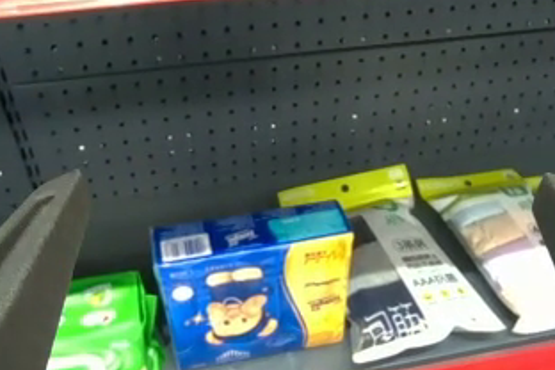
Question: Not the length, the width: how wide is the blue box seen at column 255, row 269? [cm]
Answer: Around 15.4 cm

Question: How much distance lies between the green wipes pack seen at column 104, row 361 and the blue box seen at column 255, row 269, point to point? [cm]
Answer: Around 14.5 cm

